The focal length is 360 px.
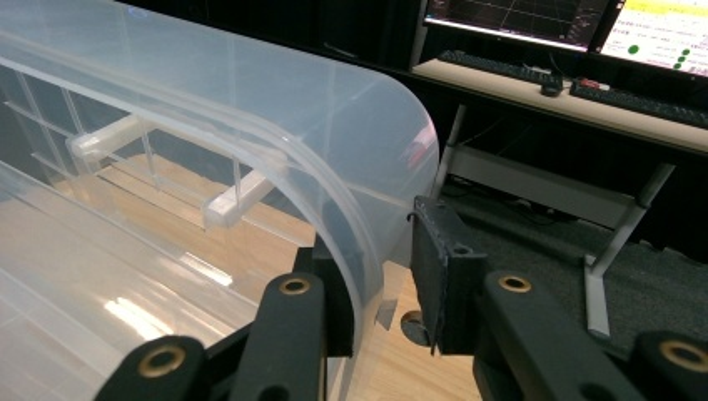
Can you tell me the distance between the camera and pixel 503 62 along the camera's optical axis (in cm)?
137.8

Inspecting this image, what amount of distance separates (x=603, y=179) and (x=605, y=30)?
81.4cm

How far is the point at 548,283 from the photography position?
1.507m

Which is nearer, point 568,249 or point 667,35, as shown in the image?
point 667,35

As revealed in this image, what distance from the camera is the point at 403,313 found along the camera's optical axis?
418 mm

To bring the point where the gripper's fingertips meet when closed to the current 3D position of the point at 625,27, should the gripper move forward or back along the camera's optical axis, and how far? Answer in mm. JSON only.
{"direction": "forward", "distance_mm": 1083}

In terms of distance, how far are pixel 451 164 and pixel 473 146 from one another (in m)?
0.252

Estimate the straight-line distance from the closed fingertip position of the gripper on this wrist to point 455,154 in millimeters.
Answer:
1630

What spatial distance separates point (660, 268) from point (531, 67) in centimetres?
119.3

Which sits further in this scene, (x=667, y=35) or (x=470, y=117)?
(x=470, y=117)

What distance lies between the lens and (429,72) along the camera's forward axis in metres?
1.128

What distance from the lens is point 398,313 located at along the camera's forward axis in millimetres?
417

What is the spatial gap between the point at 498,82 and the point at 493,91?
4.54 inches

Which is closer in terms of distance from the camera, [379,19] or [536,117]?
[536,117]

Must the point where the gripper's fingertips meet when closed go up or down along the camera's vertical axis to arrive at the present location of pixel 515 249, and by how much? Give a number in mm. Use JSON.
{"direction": "down", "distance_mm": 222}

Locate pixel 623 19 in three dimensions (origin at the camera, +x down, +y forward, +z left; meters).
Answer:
(-0.597, 1.188, -0.891)

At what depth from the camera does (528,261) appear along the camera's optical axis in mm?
1611

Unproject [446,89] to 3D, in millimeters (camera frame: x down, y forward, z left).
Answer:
(-320, 1045, -269)

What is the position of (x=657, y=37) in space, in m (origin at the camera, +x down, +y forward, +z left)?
(-0.530, 1.176, -0.990)

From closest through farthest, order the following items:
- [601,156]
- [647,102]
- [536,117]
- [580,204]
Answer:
1. [536,117]
2. [647,102]
3. [580,204]
4. [601,156]

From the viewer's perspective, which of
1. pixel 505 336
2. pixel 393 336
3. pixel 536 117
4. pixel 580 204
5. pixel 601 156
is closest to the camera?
pixel 505 336

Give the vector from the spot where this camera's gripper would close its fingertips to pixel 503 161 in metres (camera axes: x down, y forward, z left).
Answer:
(-0.179, 1.487, -0.653)

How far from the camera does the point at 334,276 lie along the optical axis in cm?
7.8

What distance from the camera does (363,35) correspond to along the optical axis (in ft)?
6.203

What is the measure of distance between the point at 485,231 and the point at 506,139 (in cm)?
46.8

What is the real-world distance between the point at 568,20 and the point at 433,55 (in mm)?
611

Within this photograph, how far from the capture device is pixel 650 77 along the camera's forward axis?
4.269ft
